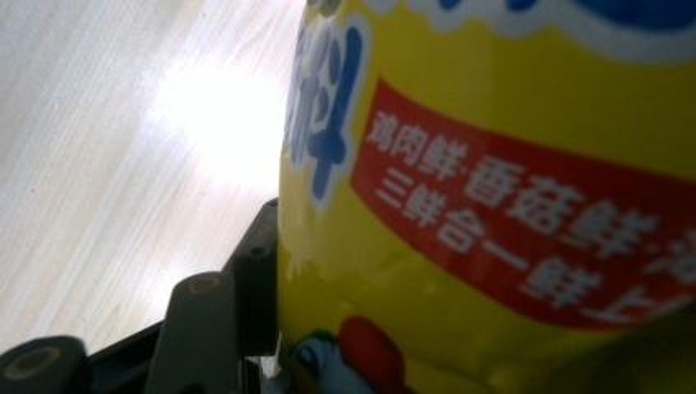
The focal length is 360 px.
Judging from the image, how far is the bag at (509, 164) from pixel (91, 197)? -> 21.1 centimetres
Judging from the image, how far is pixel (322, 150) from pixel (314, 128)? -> 0.4 centimetres
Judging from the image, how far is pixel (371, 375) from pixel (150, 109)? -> 19.8 centimetres
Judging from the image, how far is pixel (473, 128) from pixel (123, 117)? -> 19.5 centimetres
